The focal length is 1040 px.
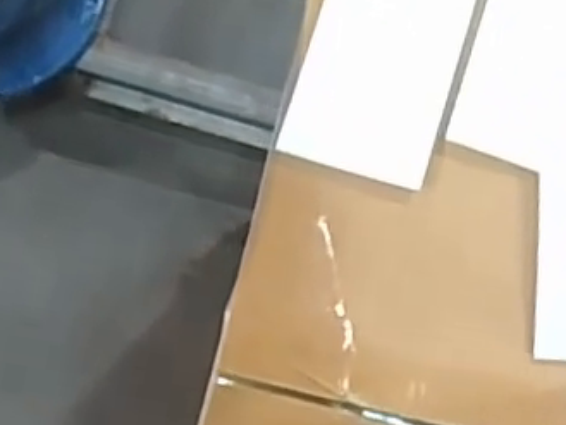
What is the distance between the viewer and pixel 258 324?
0.54m

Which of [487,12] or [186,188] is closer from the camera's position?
[487,12]

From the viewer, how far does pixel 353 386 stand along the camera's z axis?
534 mm

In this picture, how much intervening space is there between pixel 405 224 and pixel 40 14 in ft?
1.93

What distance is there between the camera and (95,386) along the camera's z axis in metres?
1.13

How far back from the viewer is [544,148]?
21.70 inches

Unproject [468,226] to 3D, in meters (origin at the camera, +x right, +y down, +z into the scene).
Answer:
(0.098, 0.007, 0.550)

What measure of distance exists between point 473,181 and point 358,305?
0.298 ft

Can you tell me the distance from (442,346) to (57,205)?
27.34 inches

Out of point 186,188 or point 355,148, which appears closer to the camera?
point 355,148

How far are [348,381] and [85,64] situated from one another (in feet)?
1.97

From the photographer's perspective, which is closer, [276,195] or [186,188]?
[276,195]

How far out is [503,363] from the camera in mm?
536

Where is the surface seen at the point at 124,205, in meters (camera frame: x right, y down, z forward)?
(-0.175, -0.008, 1.156)

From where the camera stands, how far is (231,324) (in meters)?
0.54

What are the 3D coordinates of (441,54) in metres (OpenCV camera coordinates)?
(0.087, -0.087, 0.568)

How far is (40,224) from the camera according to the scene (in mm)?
1140

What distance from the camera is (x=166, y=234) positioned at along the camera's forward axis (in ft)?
3.79

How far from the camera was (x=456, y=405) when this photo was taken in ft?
1.75

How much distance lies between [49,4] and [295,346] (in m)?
0.61

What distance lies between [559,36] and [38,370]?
0.74 meters
